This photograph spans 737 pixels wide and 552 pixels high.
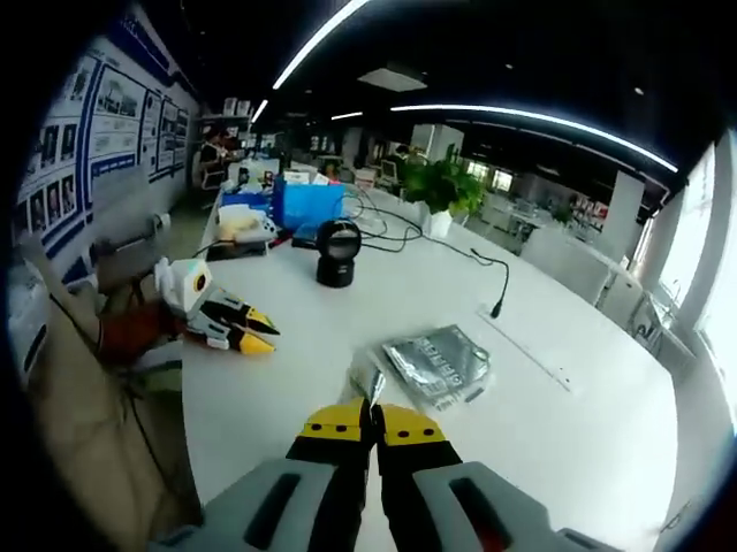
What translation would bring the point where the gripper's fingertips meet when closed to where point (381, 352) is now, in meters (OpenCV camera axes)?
(-0.012, 0.052, 0.239)

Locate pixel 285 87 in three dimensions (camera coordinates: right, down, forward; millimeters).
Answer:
(-2218, -4456, 3882)

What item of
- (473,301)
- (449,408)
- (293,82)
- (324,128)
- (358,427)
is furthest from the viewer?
(324,128)

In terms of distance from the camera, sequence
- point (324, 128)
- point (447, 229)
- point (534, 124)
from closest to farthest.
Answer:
point (447, 229) < point (534, 124) < point (324, 128)

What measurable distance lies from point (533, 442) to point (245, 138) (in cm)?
618.3

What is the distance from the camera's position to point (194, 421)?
18.9 centimetres

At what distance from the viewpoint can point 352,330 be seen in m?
0.399

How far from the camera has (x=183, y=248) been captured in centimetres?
189.9

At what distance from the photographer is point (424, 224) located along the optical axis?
97.6 cm

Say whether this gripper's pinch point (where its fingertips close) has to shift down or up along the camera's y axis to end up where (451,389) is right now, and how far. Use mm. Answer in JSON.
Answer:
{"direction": "down", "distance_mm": 92}

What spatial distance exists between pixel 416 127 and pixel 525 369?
236.65 inches

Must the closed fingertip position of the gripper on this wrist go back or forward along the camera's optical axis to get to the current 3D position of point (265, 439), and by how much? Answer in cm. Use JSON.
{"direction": "forward", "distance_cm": 7.9}

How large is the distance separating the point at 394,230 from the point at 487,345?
60.6 centimetres

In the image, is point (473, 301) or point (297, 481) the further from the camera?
point (473, 301)

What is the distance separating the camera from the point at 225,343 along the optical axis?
272mm

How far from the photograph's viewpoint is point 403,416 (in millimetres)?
86

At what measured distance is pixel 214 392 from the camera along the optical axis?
0.770 feet

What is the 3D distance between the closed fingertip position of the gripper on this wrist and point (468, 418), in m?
0.223

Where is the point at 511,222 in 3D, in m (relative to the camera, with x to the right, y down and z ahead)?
(2.287, -1.073, 3.790)

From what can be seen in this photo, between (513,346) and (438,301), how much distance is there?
192 millimetres

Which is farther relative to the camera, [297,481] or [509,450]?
[509,450]

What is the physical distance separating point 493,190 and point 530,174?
0.984m

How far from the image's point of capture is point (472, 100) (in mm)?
3151

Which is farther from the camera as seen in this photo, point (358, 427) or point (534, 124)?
point (534, 124)

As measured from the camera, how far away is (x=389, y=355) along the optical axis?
349 mm

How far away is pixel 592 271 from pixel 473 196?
0.622 metres

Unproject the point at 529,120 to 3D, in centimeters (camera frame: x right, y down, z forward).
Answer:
(265.6, -295.7, 307.4)
